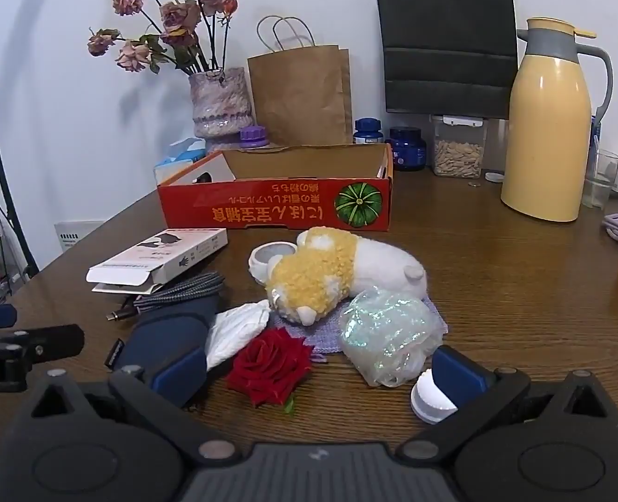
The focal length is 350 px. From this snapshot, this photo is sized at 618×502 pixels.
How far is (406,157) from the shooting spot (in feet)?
2.16

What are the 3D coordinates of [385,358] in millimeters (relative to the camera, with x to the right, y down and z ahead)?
(46, 65, 199)

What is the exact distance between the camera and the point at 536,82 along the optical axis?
37.0cm

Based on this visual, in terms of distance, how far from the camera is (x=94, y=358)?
0.852 feet

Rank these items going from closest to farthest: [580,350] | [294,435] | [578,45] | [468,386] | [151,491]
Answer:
[151,491], [468,386], [294,435], [580,350], [578,45]

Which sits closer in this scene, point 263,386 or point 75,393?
point 75,393

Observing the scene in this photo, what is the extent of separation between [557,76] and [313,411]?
510mm

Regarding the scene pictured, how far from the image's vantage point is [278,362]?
214 mm

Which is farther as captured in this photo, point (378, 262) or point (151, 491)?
point (378, 262)

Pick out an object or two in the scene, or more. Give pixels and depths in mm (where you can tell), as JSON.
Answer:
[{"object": "yellow-and-white plush toy", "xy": [343, 270], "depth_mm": 277}, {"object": "crinkly iridescent bag", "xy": [385, 335], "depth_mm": 202}, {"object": "small white cap", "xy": [431, 396]}, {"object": "red rose", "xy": [273, 368], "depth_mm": 211}, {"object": "tall yellow thermos", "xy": [547, 126], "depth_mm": 378}]

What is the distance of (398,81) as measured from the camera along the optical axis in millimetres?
564

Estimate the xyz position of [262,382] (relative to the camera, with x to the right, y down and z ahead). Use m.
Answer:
(-0.030, 0.082, 0.205)

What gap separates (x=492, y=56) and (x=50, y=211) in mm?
1520

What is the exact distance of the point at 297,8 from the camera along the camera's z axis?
2.058 ft

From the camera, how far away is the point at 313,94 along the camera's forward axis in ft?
2.12

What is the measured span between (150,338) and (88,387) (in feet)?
0.56

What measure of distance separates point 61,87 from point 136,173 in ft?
1.49

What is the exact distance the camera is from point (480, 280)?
1.057 ft
